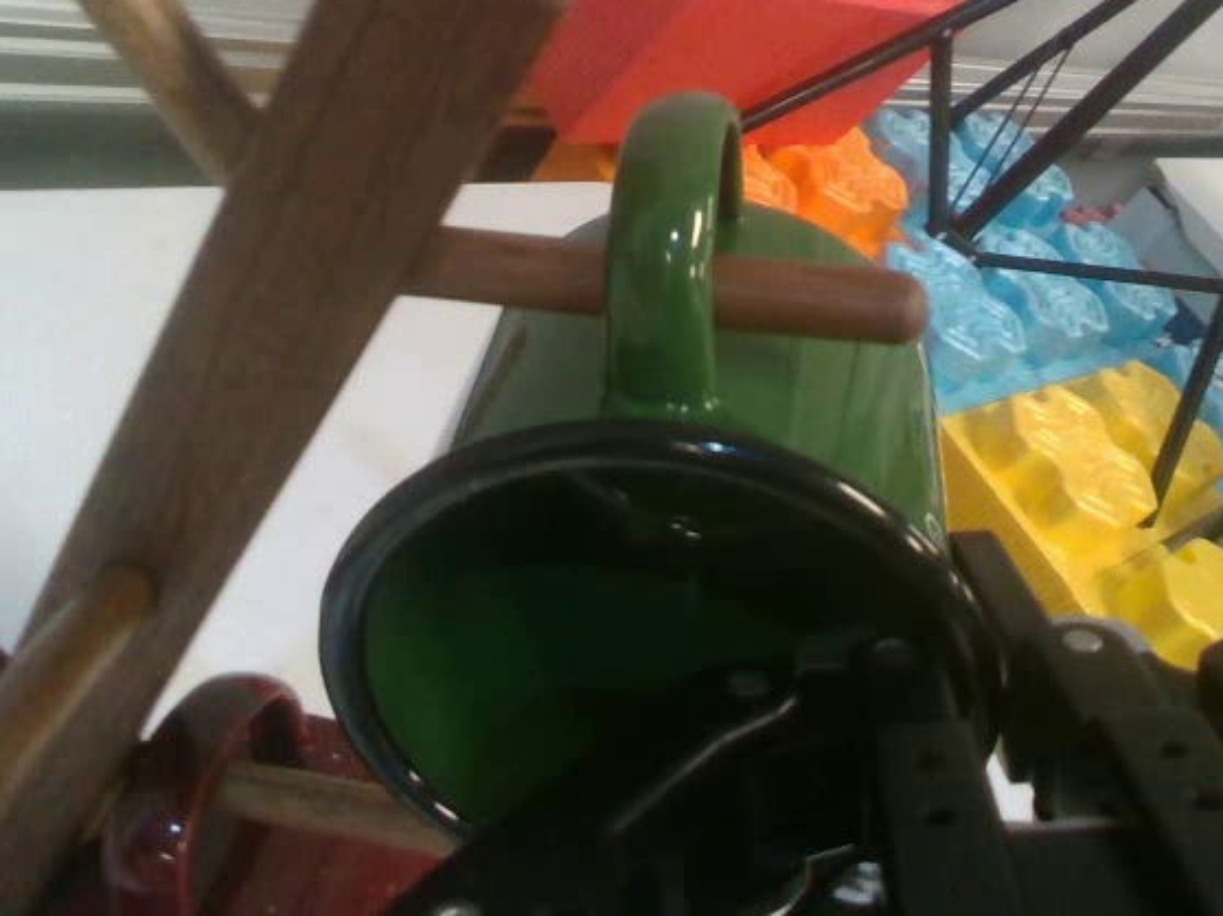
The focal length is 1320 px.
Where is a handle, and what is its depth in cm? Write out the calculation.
Location: (680, 161)
Opposite edges: (607, 251), (710, 258)
Size in pixels = sqrt((710 - 607)^2 + (258 - 251)^2) = 103 px
Physical size: about 1.1 cm
Distance = focal length * physical size / size in pixels = 1320 * 1.1 / 103 = 14.1 cm
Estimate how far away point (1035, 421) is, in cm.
91.9
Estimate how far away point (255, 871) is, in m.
0.257
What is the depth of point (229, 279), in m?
0.158
